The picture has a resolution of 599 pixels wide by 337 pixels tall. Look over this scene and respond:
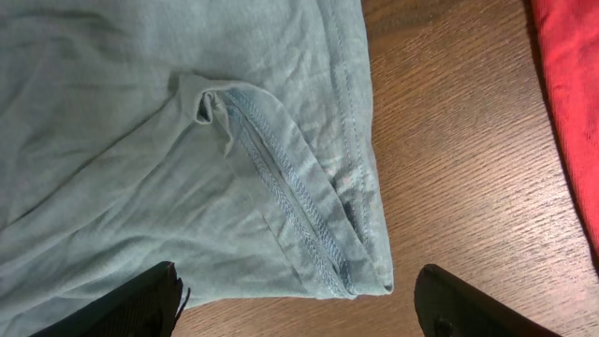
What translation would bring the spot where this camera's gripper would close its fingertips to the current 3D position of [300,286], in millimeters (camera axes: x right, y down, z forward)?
(3, 40, 95)

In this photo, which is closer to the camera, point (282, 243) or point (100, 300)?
point (100, 300)

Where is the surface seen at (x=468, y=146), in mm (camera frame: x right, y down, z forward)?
(94, -11, 165)

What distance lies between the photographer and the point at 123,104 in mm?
186

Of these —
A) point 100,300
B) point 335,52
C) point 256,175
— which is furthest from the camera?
point 256,175

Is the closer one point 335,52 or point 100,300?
point 100,300

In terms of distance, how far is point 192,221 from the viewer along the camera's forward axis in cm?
19.4

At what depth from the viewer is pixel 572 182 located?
0.525ft

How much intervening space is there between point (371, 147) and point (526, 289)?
0.409ft

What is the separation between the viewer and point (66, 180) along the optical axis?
7.92 inches

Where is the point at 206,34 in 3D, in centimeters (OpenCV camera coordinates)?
(-5.1, -7.5, 17.1)

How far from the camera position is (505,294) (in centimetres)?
17.8

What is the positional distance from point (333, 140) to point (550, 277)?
14.8 centimetres

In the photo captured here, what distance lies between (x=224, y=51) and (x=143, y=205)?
4.35 inches

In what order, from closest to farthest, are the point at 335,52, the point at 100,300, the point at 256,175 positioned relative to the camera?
the point at 100,300
the point at 335,52
the point at 256,175

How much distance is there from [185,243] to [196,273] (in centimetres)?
2.2

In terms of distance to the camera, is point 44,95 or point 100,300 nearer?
point 100,300

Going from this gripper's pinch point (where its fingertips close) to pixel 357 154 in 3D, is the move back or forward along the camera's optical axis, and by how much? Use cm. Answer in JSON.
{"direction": "forward", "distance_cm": 7.1}

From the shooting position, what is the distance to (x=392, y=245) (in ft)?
0.595

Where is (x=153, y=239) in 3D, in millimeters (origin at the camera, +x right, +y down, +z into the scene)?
(-95, 48, 200)

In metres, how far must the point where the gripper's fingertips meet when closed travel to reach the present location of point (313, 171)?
0.088

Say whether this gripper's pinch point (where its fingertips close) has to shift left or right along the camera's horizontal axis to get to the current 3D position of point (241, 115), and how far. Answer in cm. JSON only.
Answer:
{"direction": "left", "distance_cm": 3.2}

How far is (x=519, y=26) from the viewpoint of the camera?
0.151 meters

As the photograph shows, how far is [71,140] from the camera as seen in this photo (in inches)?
7.69

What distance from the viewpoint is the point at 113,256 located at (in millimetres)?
207

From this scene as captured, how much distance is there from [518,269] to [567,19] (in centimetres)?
13.3

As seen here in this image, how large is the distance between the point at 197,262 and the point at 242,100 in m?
0.109
